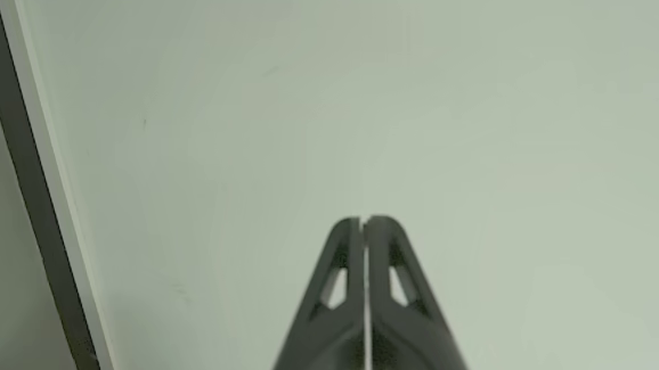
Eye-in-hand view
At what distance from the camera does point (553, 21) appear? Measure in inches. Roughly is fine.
Depth: 26 inches.
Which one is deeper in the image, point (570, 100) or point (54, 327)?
Probably point (54, 327).
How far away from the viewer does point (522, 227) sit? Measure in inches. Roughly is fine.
That's 31 inches.
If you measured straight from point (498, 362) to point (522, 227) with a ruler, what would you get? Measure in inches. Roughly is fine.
Estimated: 10 inches.
